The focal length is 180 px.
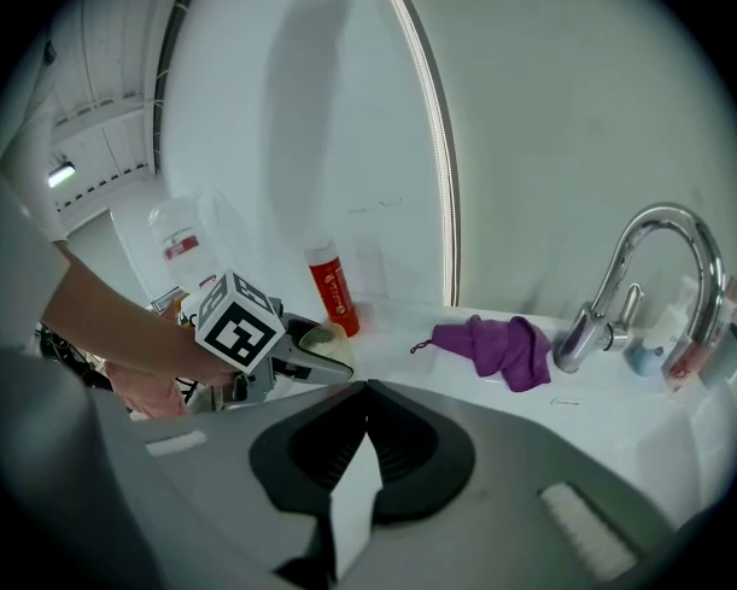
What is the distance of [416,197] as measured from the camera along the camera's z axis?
255 millimetres

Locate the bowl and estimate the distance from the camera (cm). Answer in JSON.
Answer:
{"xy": [325, 337], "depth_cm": 28.9}

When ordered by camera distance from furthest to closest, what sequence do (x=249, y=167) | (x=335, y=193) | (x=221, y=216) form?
(x=221, y=216)
(x=249, y=167)
(x=335, y=193)

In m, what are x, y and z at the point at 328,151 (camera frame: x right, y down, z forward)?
(-0.074, -0.266, 0.281)

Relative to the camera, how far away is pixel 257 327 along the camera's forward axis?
156mm

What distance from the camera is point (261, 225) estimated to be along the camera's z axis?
53.6cm

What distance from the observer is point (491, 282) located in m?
0.399

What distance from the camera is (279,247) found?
542mm

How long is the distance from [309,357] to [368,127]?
34.6 centimetres

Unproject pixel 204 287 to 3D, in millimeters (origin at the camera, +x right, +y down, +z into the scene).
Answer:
(-840, -33, 747)

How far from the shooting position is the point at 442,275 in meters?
0.327

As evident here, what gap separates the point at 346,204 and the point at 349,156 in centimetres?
8.9

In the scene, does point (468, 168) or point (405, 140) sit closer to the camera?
point (405, 140)

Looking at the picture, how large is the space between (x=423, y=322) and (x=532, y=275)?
28.2 centimetres

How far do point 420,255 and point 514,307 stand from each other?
309 millimetres

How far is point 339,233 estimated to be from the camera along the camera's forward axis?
1.237 feet

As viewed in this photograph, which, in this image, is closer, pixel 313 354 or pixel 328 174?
pixel 313 354

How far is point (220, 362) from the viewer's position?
0.546ft
